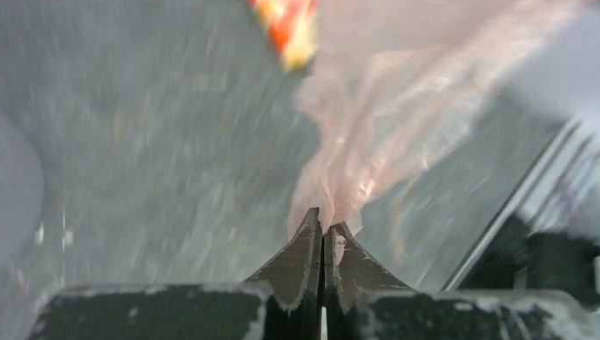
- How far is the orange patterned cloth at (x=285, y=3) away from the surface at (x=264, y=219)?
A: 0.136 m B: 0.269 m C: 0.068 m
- B
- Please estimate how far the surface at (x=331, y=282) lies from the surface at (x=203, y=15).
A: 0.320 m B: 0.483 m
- B
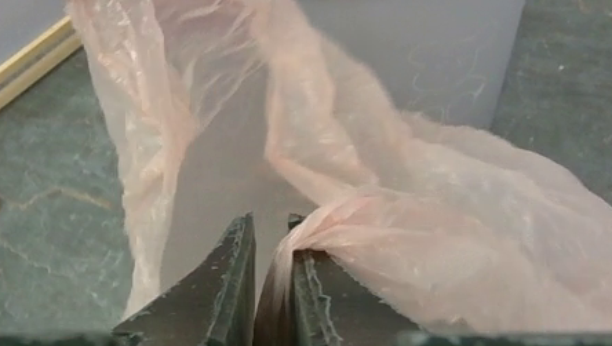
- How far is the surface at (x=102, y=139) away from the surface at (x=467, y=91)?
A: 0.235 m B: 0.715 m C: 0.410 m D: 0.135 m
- C
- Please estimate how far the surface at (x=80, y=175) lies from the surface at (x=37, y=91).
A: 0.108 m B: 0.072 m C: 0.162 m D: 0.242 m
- C
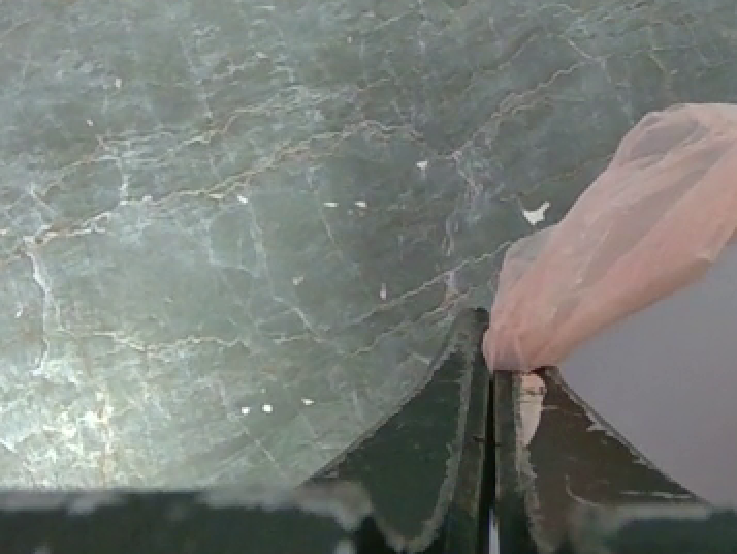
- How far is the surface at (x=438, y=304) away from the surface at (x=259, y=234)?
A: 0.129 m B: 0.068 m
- B
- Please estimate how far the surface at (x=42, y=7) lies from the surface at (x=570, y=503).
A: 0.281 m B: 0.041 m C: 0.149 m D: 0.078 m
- A
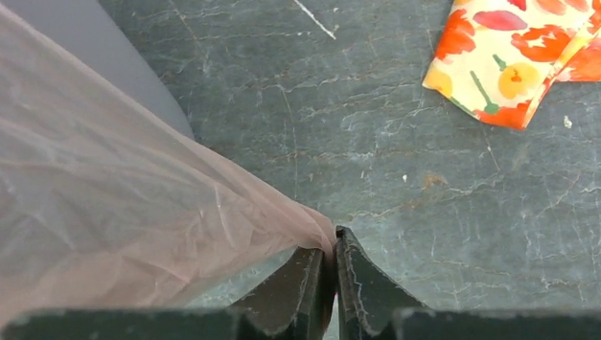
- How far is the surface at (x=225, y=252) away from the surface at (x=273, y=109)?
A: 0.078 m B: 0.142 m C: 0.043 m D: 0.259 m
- B
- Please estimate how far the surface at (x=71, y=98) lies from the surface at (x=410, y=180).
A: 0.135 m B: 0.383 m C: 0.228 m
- C
